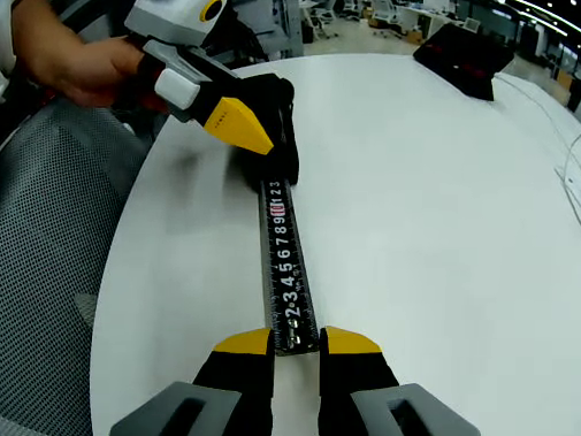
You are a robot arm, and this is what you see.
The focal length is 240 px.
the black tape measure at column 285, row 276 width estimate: 0.9 in
